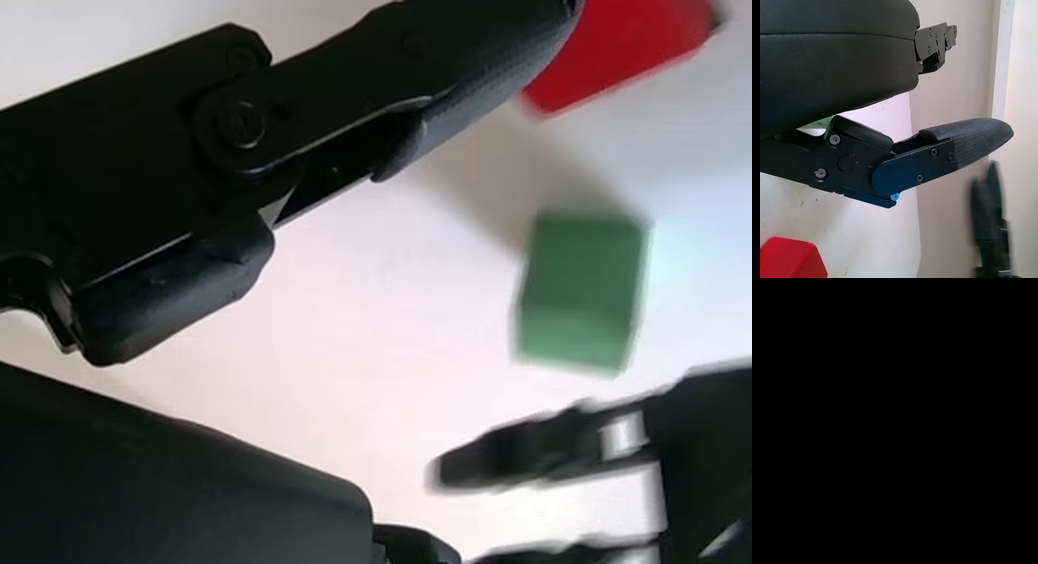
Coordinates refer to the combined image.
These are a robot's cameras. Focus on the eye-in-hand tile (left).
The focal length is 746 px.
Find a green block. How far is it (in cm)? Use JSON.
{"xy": [583, 291], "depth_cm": 29.3}
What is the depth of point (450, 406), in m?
0.50
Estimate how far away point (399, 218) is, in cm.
35.1
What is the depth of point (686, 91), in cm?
24.3
